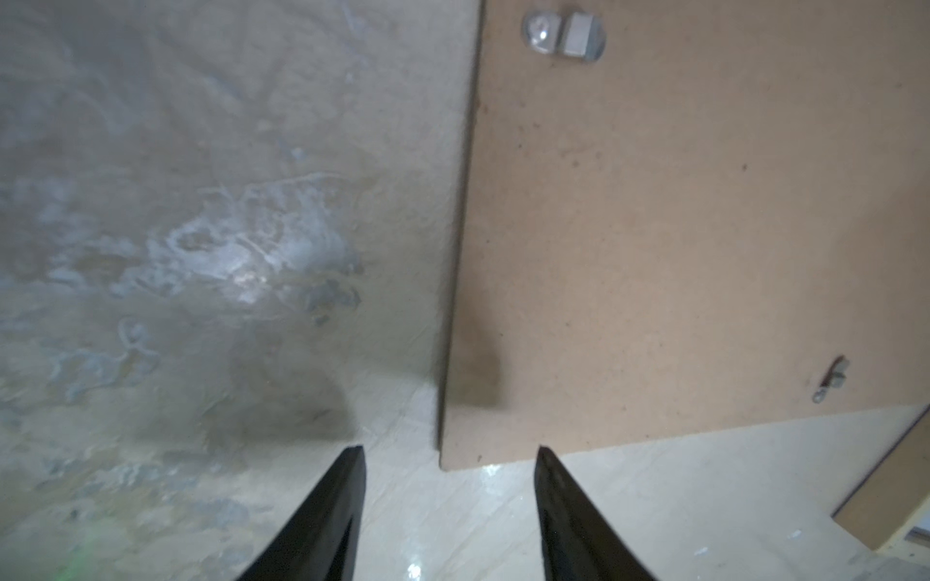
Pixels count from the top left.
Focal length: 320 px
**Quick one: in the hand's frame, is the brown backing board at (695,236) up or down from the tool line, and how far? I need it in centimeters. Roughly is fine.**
You'd move 5 cm up.

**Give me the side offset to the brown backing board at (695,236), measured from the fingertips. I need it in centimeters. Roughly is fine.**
Close to 9 cm to the right.

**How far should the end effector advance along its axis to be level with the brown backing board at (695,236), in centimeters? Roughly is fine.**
4 cm along the approach axis.

